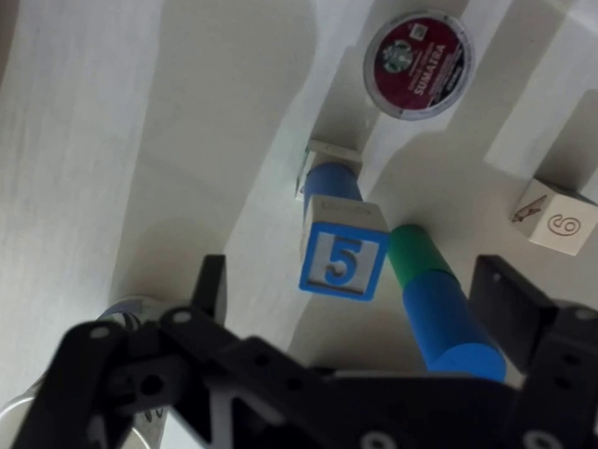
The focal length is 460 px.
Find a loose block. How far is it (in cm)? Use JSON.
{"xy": [559, 217], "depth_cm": 24.8}
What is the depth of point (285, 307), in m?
0.32
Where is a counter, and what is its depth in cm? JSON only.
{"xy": [202, 125], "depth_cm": 27.4}
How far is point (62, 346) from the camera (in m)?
0.10
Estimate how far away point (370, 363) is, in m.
0.33
